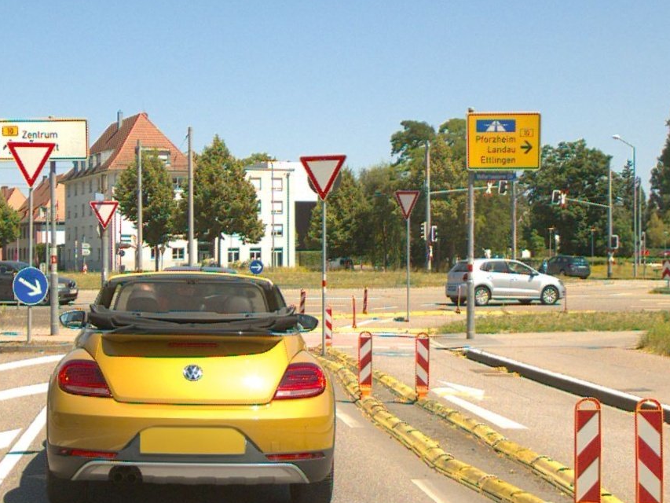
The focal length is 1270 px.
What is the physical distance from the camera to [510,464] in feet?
32.9

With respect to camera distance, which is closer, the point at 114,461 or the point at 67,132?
the point at 114,461

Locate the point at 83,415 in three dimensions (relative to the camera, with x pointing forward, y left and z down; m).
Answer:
(7.14, 1.43, 0.89)

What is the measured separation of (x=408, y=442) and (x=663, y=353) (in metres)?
9.86

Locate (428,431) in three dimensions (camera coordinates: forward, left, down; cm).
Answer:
(1199, -86, 160)

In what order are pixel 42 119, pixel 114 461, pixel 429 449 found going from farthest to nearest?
pixel 42 119 → pixel 429 449 → pixel 114 461

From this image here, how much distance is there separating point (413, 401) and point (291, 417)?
7.47m

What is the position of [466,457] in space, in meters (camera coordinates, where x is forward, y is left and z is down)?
(10.35, -1.05, 1.57)

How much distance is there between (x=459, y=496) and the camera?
865cm

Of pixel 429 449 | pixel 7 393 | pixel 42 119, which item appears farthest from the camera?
pixel 42 119

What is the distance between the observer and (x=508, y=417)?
13.2m

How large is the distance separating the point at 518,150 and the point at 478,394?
11.6m

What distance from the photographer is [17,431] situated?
36.9 feet

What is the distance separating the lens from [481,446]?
1098 centimetres

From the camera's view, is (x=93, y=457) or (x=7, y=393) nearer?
(x=93, y=457)

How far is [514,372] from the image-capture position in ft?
62.0

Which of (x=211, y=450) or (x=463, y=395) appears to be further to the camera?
(x=463, y=395)

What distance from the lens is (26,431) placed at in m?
11.3

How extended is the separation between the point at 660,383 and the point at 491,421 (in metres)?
3.67

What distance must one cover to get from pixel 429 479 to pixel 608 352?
39.0 feet

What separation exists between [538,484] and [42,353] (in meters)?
12.7

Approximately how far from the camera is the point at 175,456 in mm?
7120

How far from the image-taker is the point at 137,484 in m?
7.19
